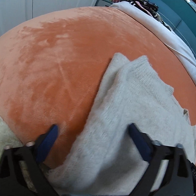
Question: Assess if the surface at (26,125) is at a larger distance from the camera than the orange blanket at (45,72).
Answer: no

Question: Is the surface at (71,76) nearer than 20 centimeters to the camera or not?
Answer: yes

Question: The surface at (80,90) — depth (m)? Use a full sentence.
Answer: From the lens, the surface at (80,90) is about 0.119 meters away.

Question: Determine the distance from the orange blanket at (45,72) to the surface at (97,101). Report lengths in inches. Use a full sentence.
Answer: distance from the orange blanket at (45,72) to the surface at (97,101) is roughly 3.2 inches

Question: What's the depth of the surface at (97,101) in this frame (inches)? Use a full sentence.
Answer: The camera sees the surface at (97,101) at a depth of 4.8 inches.

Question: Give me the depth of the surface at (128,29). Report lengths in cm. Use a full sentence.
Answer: The estimated depth of the surface at (128,29) from the camera is 31.6 centimeters.

